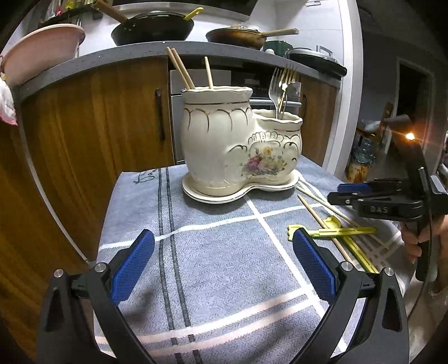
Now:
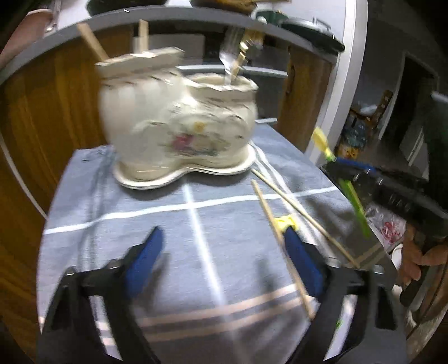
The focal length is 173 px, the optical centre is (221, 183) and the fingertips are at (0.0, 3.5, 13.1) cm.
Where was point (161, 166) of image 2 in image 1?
[234, 183]
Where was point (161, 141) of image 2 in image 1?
[242, 161]
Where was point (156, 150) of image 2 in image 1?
[236, 169]
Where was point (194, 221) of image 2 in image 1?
[265, 227]
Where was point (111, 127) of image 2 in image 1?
[201, 147]
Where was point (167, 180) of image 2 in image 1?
[237, 195]
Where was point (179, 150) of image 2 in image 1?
[251, 170]
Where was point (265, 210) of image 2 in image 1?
[314, 215]
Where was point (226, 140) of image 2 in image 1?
[285, 162]
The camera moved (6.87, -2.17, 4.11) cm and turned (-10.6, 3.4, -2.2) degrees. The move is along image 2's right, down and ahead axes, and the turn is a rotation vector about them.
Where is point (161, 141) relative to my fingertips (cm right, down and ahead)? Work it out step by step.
Match in image 1: (242, 161)
Lens distortion: small
With the camera's turn undone = (242, 161) rotated by (10.6, -3.4, 2.2) degrees = (234, 128)
Disparity in x = 234 - 161 = 73 px
Pixels from centre = 234 - 221 = 13 px
Depth = (focal length * move right - pixels from centre * move ahead) / disparity = (173 * 6.87 - 13 * 4.11) / 73 = (1188.51 - 53.43) / 73 = 1135.08 / 73 = 15.5 cm
Right of the camera ≈ -5.9 cm
Down from the camera ≈ -4.1 cm
Offset = (right, down, depth) - fingertips = (-5.9, -4.1, 15.5) - (0.0, 3.5, 13.1) = (-5.9, -7.6, 2.4) cm
Is that point where the fingertips would close? no
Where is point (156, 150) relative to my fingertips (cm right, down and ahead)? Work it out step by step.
Match in image 1: (236, 169)
Lens distortion: small
With the camera's turn undone = (236, 169) rotated by (10.6, -3.4, 2.2) degrees = (227, 136)
Disparity in x = 227 - 156 = 71 px
Pixels from centre = 227 - 221 = 6 px
Depth = (focal length * move right - pixels from centre * move ahead) / disparity = (173 * 6.87 - 6 * 4.11) / 71 = (1188.51 - 24.66) / 71 = 1163.85 / 71 = 16.4 cm
Right of the camera ≈ -6.7 cm
Down from the camera ≈ -3.4 cm
Offset = (right, down, depth) - fingertips = (-6.7, -3.4, 16.4) - (0.0, 3.5, 13.1) = (-6.7, -6.9, 3.3) cm
Is that point where the fingertips would close? no
